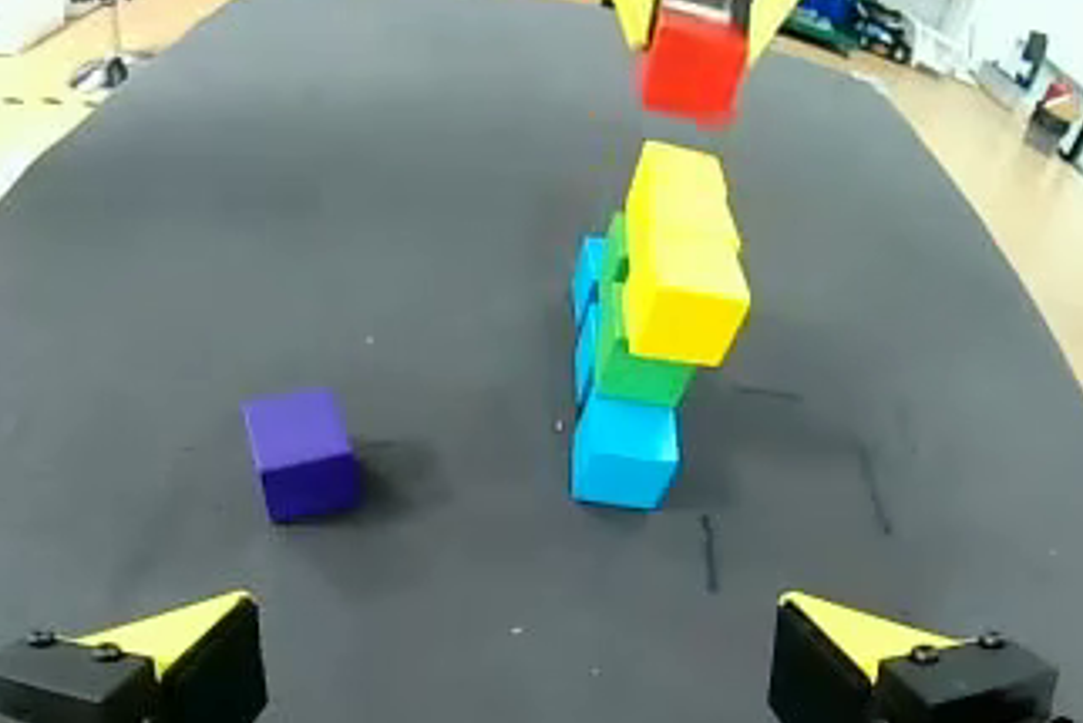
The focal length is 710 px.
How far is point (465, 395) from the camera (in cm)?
27.7
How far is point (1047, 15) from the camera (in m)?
3.531
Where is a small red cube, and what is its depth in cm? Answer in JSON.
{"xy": [697, 52], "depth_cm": 20.9}
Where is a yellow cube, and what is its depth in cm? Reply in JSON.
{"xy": [691, 297], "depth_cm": 20.5}
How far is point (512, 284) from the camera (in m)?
0.331
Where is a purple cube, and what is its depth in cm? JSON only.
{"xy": [301, 445], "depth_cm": 21.0}
